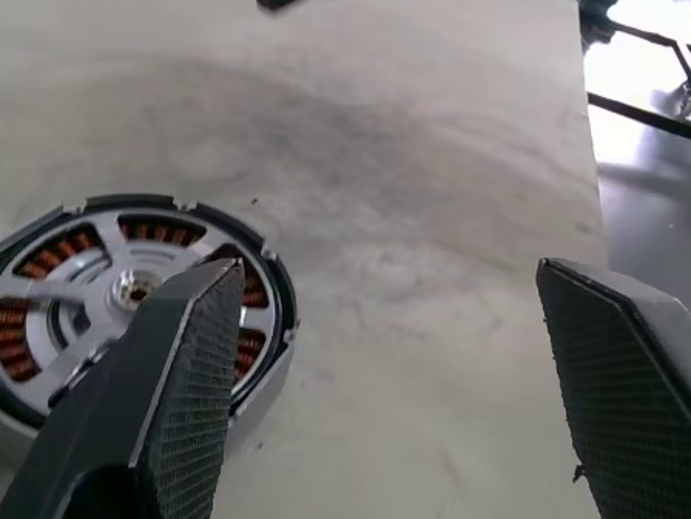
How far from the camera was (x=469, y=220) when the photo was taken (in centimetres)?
27.0

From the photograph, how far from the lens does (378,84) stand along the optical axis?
0.333 m

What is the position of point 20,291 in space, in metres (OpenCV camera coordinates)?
(-0.077, 0.008, 0.144)

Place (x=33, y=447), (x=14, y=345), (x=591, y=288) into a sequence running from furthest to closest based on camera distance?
(x=14, y=345)
(x=591, y=288)
(x=33, y=447)

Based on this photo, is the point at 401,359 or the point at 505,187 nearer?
the point at 401,359

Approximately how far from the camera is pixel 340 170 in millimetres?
271

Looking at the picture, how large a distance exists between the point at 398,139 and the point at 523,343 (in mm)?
122

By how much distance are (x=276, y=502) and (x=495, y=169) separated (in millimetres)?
200

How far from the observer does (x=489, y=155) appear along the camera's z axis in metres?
0.310

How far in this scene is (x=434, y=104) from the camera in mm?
333

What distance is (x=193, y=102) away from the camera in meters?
0.279

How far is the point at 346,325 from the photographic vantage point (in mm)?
214

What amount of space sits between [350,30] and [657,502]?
347 mm

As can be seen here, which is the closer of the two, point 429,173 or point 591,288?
point 591,288

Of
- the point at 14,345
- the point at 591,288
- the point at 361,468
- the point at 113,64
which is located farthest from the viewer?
the point at 113,64

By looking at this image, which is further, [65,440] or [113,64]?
[113,64]

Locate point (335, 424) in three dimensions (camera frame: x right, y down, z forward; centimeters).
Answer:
(-0.3, 4.9, 18.5)

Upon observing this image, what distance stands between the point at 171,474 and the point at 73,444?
0.035ft

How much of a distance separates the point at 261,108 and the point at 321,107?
32 mm

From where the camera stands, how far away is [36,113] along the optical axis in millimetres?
250

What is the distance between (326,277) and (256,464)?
77 millimetres

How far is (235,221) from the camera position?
0.172 meters

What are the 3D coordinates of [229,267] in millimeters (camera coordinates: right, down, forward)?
(-22, 2, 113)
